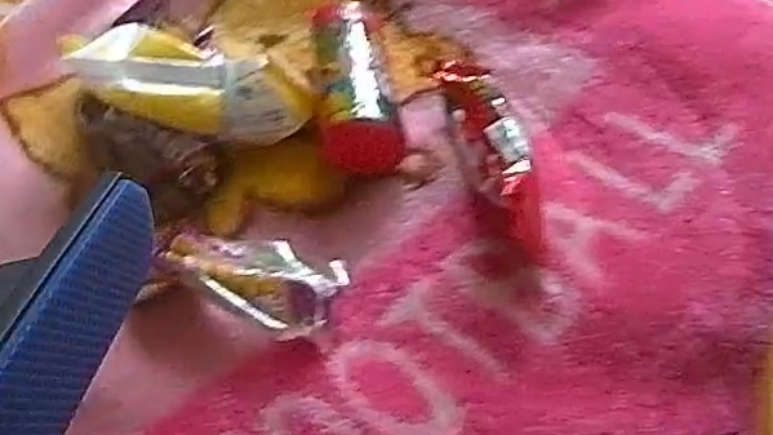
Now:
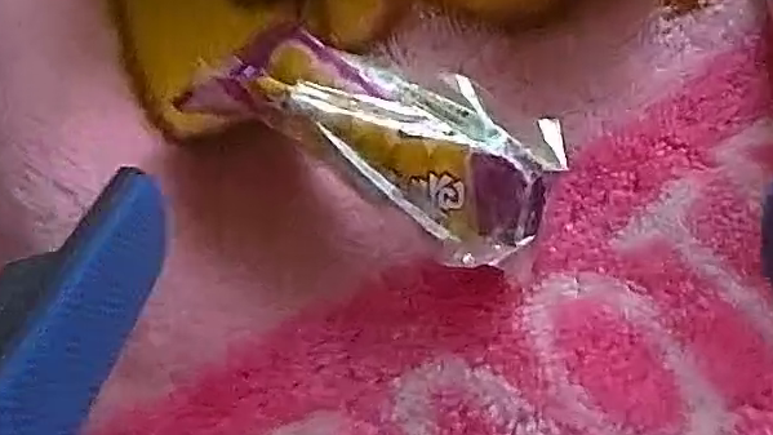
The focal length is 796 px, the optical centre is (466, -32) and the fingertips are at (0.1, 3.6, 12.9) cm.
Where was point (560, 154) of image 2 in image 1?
[344, 278]
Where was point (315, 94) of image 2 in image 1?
[197, 260]
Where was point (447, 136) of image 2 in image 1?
[270, 272]
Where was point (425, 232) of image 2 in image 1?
[266, 326]
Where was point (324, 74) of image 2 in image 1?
[202, 249]
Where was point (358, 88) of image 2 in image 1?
[220, 254]
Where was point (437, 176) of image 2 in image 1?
[267, 294]
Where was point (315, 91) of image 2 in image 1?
[197, 258]
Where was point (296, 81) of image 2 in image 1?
[185, 255]
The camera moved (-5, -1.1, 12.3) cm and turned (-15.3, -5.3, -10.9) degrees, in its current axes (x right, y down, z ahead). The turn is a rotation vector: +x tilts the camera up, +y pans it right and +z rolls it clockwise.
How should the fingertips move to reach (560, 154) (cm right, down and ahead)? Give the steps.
In image 1: (344, 278)
Lens distortion: too large to triangulate
Depth: about 16.0 cm
Right of the camera = (x - centre x) * depth / focal length = (560 - 466) * 16.0 / 796 = 1.9 cm
Down from the camera = (y - centre y) * depth / focal length = (154 - (-32)) * 16.0 / 796 = 3.7 cm
From the fingertips = (right, down, depth) - fingertips = (1.9, 3.7, 16.0) - (0.1, 3.6, 12.9) = (1.8, 0.1, 3.1) cm
Between the fingers? no
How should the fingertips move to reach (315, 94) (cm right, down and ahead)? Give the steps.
In image 1: (197, 260)
Lens distortion: too large to triangulate
Depth: about 14.6 cm
Right of the camera = (x - centre x) * depth / focal length = (315 - 466) * 14.6 / 796 = -2.8 cm
Down from the camera = (y - centre y) * depth / focal length = (94 - (-32)) * 14.6 / 796 = 2.3 cm
From the fingertips = (right, down, depth) - fingertips = (-2.8, 2.3, 14.6) - (0.1, 3.6, 12.9) = (-2.9, -1.3, 1.7) cm
Between the fingers? no
